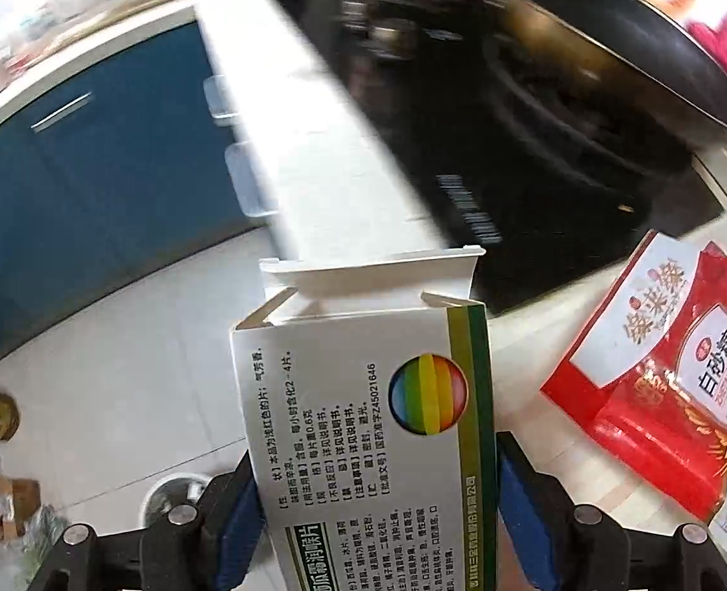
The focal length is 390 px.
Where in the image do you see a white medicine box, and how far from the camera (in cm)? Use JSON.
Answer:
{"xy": [368, 443], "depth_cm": 9.0}

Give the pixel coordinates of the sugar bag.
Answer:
(699, 373)

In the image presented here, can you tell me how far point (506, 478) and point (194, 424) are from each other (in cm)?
104.0

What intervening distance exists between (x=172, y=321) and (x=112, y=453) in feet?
1.423

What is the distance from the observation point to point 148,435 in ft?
3.023

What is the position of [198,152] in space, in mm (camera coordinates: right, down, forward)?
(-414, -366, 882)

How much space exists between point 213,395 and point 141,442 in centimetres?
25.9

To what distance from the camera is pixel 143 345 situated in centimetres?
103.6

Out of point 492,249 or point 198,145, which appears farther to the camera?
point 198,145

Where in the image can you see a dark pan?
(623,48)

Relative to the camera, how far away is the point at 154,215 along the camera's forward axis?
38.29 inches

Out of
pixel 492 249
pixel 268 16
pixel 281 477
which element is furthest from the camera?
pixel 268 16

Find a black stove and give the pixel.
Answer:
(508, 156)

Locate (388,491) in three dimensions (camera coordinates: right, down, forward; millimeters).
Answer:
(6, 48, 89)

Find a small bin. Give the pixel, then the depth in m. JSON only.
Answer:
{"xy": [171, 494], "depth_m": 0.740}

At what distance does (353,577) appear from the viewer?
0.086m

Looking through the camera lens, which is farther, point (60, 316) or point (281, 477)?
point (60, 316)

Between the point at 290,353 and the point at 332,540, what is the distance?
50mm

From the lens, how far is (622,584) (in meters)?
0.042

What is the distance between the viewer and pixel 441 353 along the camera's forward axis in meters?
0.092

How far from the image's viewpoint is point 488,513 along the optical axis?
0.090 m

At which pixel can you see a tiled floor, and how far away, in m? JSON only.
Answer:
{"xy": [113, 411], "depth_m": 0.938}

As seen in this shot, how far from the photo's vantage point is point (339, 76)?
17.58 inches
